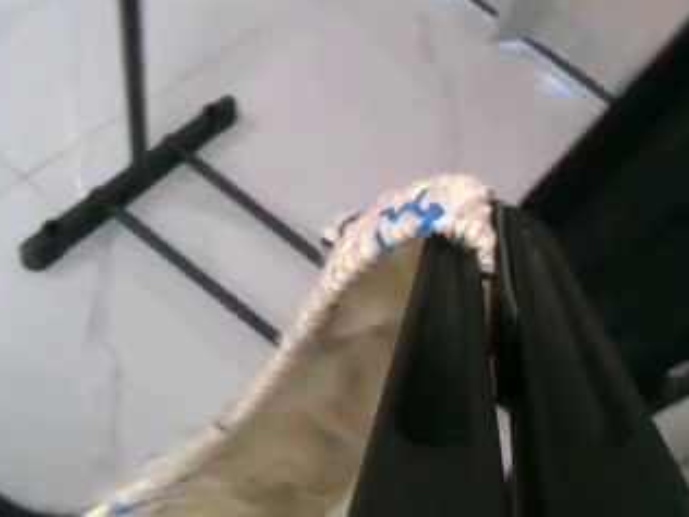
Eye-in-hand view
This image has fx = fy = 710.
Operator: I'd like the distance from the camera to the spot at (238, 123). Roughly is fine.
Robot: 47 in
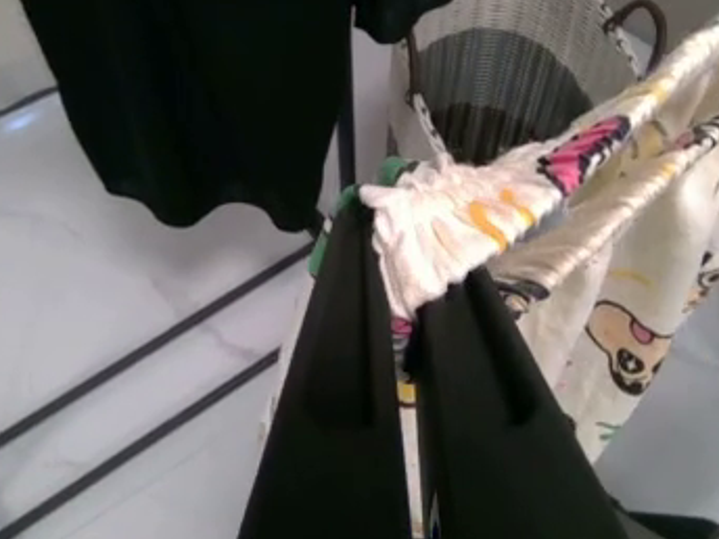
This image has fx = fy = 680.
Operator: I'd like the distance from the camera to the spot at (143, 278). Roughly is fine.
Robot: 48 in
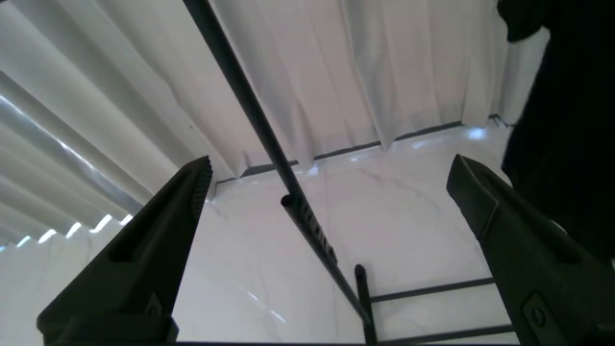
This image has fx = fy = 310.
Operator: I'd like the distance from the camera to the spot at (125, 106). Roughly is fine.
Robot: 47 in
